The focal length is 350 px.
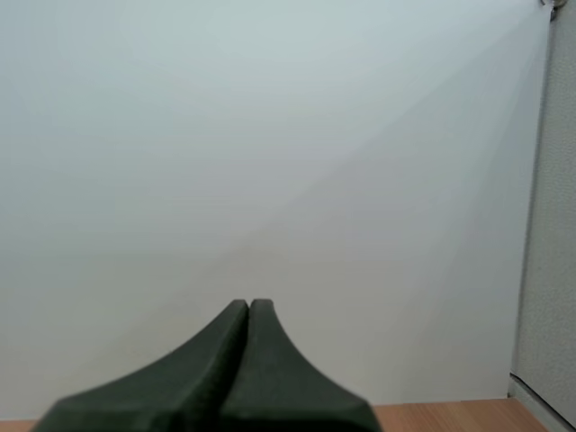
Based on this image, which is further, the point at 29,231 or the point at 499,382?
the point at 499,382

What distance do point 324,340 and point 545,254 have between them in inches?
14.27

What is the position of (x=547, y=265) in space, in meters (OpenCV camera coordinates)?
(0.388, 0.069, 0.520)

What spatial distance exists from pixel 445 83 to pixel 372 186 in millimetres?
180

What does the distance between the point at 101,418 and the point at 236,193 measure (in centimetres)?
47.7

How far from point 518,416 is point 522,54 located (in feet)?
1.851

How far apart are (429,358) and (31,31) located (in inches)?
29.83

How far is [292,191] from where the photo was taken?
0.515 metres

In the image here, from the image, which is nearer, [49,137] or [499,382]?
[49,137]

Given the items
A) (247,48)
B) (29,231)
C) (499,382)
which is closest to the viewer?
(247,48)

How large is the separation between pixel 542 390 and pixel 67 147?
2.633 ft

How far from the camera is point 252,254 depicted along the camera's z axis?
53.0cm

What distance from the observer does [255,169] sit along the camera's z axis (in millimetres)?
506

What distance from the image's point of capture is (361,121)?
50.1cm

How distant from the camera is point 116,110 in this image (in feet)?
1.577

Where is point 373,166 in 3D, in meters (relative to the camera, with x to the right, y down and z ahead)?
(0.122, -0.079, 0.514)

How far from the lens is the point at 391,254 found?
541mm

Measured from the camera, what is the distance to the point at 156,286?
53.3 cm

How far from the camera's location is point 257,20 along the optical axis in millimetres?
468

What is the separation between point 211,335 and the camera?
8.6cm

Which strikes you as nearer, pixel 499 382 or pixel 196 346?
pixel 196 346

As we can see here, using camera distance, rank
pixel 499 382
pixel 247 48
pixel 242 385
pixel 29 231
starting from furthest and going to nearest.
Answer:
1. pixel 499 382
2. pixel 29 231
3. pixel 247 48
4. pixel 242 385

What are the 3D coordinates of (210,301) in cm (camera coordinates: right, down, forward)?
(-12.4, 12.8, 54.2)
